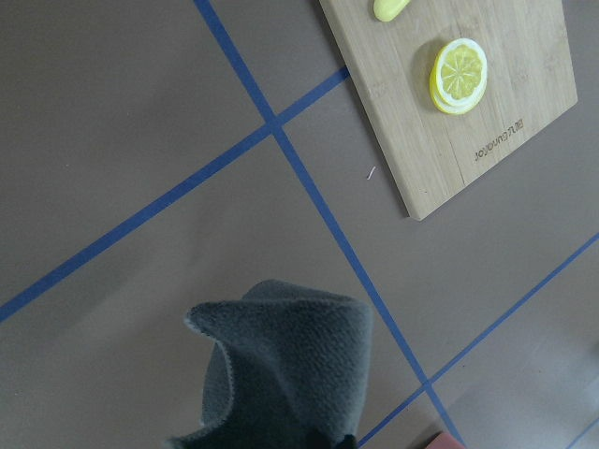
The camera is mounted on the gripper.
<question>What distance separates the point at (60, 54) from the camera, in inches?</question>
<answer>Roughly 11.5 in</answer>
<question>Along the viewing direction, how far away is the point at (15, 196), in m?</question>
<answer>Roughly 0.307 m</answer>
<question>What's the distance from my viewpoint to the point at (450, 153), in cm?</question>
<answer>Roughly 43.7 cm</answer>
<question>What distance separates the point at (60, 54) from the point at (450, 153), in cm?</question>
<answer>Roughly 34.7 cm</answer>
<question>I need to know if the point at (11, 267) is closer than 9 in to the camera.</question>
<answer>No</answer>
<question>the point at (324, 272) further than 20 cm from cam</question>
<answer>Yes</answer>
